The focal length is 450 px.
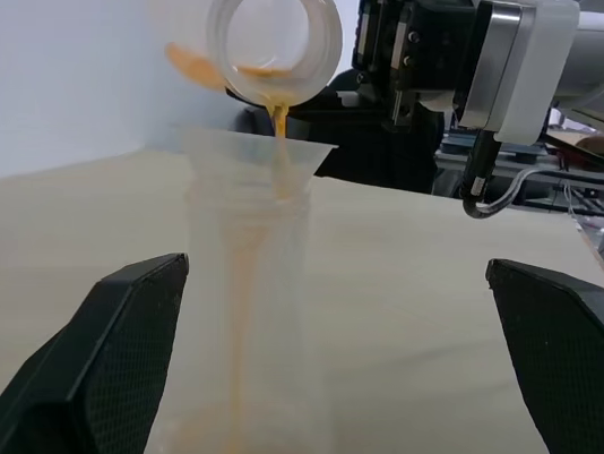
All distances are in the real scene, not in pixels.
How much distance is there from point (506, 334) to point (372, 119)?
0.14 metres

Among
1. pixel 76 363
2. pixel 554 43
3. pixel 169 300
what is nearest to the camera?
pixel 76 363

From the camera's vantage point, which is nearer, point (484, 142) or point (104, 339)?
point (104, 339)

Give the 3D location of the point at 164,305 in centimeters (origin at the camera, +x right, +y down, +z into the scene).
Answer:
(-2.7, 1.5, 8.7)

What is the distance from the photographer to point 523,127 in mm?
181

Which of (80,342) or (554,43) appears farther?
(554,43)

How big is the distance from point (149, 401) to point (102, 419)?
15 millimetres

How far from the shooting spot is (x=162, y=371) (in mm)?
83

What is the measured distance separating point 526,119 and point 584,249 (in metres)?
0.48

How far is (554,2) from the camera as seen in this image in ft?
0.54

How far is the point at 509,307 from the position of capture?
0.09 meters

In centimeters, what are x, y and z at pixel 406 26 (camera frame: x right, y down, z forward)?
(4.0, -7.8, 17.4)

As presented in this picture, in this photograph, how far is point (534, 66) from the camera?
169 mm

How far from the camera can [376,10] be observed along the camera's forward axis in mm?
197

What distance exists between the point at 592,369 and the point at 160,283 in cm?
7.4

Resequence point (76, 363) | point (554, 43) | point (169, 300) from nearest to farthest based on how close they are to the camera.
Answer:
point (76, 363) → point (169, 300) → point (554, 43)

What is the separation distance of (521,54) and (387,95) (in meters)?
0.06

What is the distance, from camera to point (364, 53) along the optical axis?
0.21 meters

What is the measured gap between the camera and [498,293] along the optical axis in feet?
0.32

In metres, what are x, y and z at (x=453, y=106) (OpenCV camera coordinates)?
(0.063, -0.050, 0.187)

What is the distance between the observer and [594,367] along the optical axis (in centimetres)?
6.5

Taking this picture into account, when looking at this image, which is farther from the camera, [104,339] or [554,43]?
[554,43]
